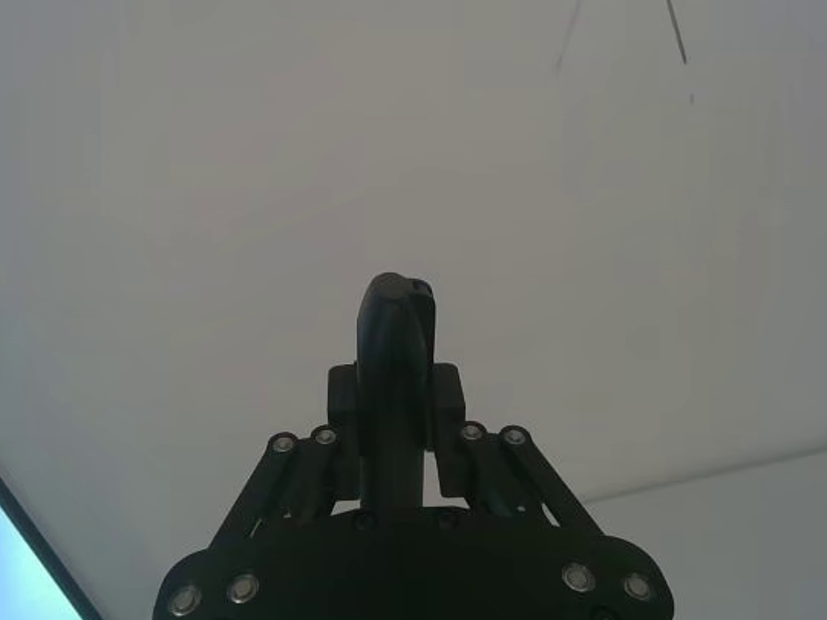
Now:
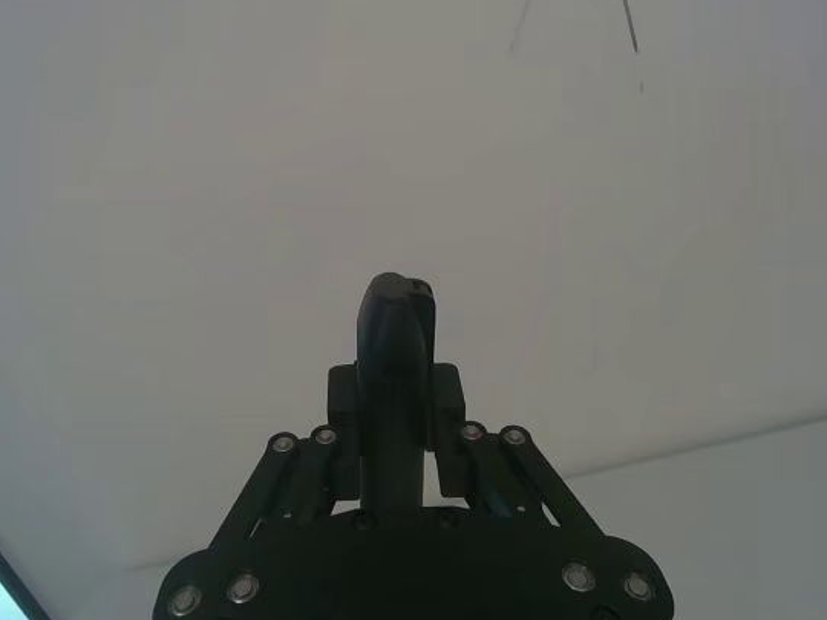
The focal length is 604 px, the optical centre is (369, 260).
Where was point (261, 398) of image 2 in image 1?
[307, 407]
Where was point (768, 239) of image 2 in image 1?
[820, 251]
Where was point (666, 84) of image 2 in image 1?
[714, 98]
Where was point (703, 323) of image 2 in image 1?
[753, 336]
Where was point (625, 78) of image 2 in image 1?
[672, 92]
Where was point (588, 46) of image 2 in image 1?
[634, 61]
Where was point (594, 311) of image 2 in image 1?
[641, 323]
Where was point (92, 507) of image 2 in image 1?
[142, 511]
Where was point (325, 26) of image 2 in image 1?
[373, 46]
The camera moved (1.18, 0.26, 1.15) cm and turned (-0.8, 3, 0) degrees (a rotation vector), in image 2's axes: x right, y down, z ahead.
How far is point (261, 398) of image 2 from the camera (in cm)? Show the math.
Match in image 1: (307, 407)
Lens distortion: small
With the camera's turn undone = (307, 407) rotated by (0.8, -3, 0) degrees = (275, 399)
Shift in x = 275 − 261 = 14 px
Pixels from centre = 275 − 369 = -94 px
Depth = (focal length × move right − pixels from centre × move ahead) ÷ shift = (604 × 1.18 − (-94) × 1.15) ÷ 14 = (712.72 − (-108.1)) ÷ 14 = 820.82 ÷ 14 = 58.6 cm
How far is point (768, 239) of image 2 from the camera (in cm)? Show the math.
Match in image 1: (820, 251)
Lens distortion: small
With the camera's turn undone = (820, 251) rotated by (0.8, -3, 0) degrees = (773, 243)
Shift in x = 773 − 768 = 5 px, too small to triangulate
Estimated depth ≈ 44.0 cm
